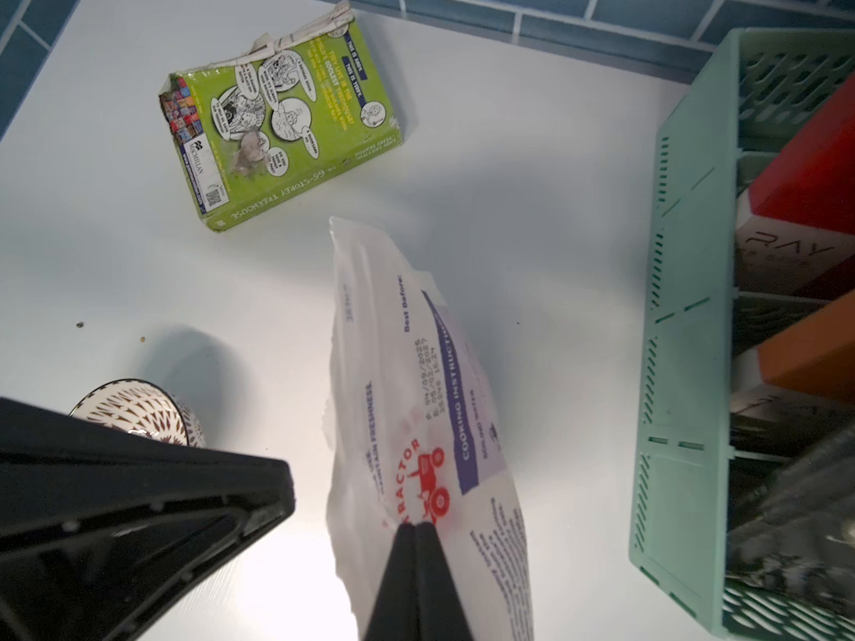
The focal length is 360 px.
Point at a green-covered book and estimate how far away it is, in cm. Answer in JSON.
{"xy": [279, 116], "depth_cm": 31.7}
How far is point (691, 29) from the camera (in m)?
0.296
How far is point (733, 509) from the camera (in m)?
0.197
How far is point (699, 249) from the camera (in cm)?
23.4
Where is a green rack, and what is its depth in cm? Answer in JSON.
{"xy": [769, 75], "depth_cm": 25.1}
